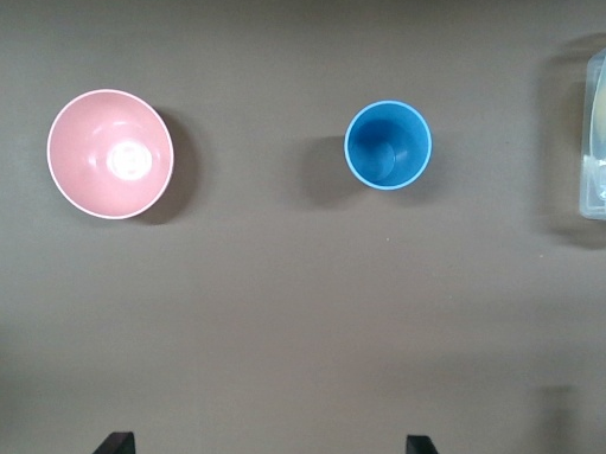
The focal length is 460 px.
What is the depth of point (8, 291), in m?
0.558
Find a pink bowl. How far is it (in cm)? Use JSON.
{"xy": [108, 145], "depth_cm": 52.6}
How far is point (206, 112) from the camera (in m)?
0.531
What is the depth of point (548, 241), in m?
0.551
